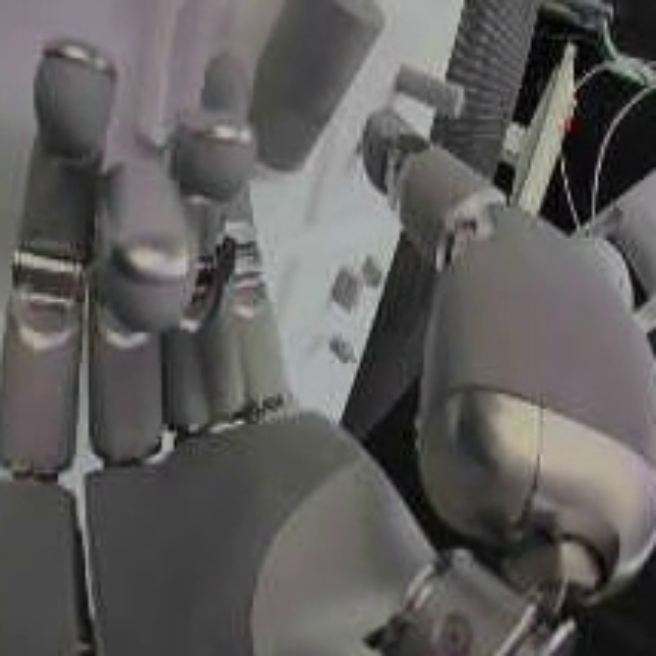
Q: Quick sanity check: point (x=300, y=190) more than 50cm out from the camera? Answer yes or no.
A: no
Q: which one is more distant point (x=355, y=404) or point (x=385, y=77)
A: point (x=355, y=404)
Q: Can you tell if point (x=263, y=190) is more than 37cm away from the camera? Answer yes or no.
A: no
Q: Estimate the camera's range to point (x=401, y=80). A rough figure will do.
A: roughly 23cm
